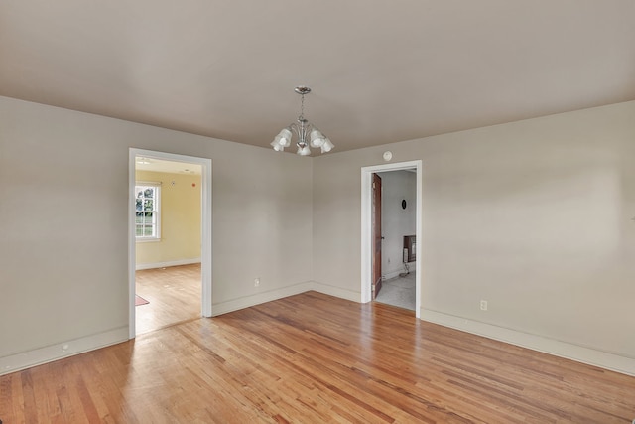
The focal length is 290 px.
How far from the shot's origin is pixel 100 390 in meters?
2.40

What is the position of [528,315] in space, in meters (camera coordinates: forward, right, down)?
(3.21, 2.35, 1.15)

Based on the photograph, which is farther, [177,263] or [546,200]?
[177,263]

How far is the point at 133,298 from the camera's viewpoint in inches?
132

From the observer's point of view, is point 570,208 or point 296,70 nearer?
point 296,70

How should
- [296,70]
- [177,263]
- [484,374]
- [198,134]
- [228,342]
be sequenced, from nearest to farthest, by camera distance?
1. [296,70]
2. [484,374]
3. [228,342]
4. [198,134]
5. [177,263]

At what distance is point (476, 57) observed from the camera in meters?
1.89

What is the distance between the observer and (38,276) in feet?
9.18

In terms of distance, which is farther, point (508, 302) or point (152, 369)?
point (508, 302)

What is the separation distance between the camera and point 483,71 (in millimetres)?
2096

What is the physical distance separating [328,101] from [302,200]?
2.84 m

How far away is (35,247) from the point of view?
9.12 feet

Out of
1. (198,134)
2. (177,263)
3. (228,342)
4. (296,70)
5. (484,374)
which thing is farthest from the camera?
(177,263)

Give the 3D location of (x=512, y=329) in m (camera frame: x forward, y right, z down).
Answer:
(3.31, 2.23, 1.34)

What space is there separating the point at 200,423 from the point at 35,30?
8.70 feet

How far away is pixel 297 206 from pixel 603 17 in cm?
430

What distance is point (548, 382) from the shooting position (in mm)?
2541

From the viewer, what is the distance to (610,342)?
9.09ft

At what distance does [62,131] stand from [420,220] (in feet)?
14.2

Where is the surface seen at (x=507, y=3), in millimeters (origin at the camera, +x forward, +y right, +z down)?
(1393, 916, -1005)

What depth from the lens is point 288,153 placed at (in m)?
5.08

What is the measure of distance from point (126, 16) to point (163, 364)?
9.39ft

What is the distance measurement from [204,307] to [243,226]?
127cm
